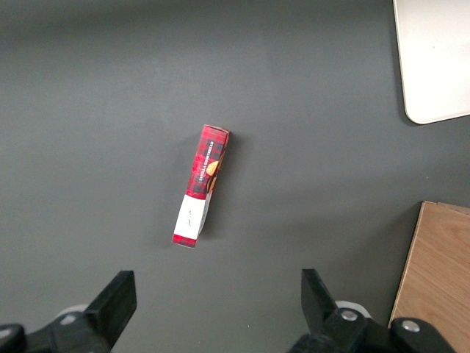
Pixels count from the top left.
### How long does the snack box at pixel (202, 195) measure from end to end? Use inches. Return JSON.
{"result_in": 8.8}

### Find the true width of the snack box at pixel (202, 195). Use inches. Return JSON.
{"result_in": 1.7}

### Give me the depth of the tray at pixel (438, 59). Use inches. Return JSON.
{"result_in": 20.3}

